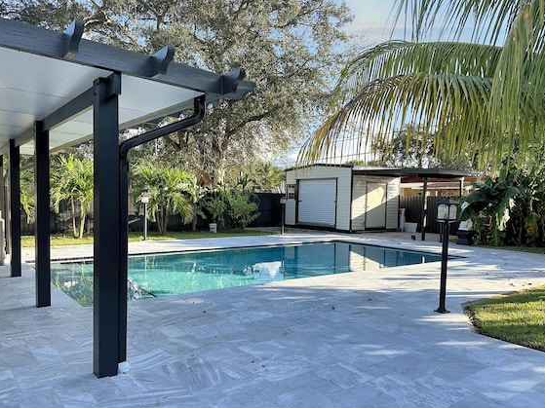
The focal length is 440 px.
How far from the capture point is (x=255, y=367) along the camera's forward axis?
353cm

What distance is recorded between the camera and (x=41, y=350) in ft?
12.3

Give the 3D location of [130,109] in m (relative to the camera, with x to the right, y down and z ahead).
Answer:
(-1.41, -0.94, 4.32)

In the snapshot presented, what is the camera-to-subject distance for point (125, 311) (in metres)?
3.52

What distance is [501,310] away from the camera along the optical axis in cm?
548

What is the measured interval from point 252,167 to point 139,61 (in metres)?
16.6

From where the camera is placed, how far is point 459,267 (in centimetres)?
906

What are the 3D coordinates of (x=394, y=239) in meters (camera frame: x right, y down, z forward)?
(4.19, 1.21, 15.05)

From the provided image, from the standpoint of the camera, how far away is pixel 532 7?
6.30 ft

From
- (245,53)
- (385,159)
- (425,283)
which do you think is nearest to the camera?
(385,159)

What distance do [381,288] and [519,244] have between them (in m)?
8.62

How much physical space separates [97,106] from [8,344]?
2383mm

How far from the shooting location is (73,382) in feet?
10.4

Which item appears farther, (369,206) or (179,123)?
(369,206)

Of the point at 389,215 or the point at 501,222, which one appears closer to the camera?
the point at 501,222

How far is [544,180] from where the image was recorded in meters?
12.2

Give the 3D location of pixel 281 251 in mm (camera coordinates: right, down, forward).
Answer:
(244, 1343, 12194)

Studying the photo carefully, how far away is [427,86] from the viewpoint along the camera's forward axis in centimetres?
377

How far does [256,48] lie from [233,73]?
13.5 meters

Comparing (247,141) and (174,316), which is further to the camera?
(247,141)

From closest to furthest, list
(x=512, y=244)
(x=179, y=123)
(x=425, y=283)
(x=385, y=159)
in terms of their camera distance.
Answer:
(x=179, y=123) → (x=385, y=159) → (x=425, y=283) → (x=512, y=244)

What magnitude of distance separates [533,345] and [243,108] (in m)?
13.3

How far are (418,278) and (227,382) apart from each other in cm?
530
